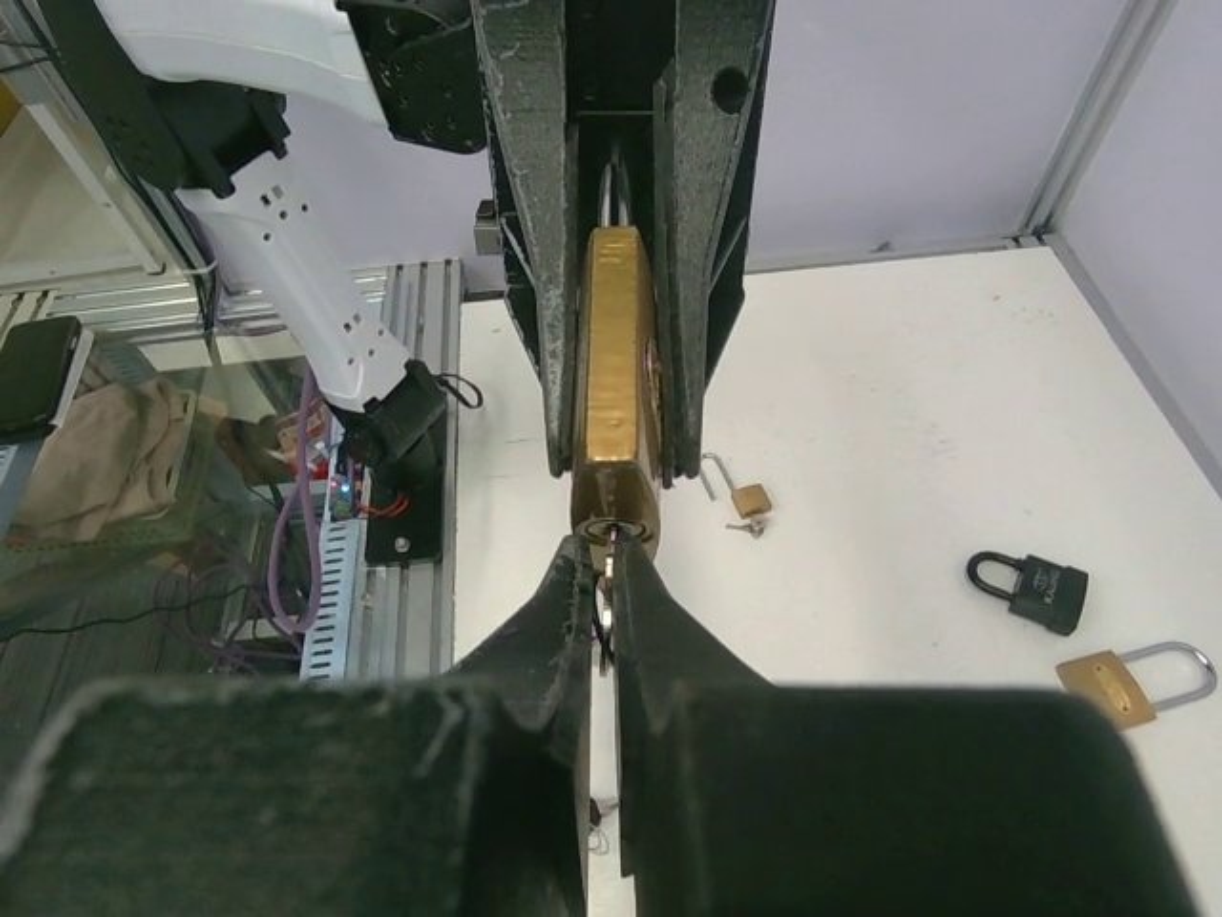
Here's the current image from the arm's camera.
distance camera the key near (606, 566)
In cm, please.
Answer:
Around 12.5 cm.
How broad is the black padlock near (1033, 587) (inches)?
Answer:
Looks like 2.1 in.
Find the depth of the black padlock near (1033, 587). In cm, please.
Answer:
That's 60.7 cm.
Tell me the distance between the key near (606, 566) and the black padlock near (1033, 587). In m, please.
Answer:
That's roughly 0.600 m.
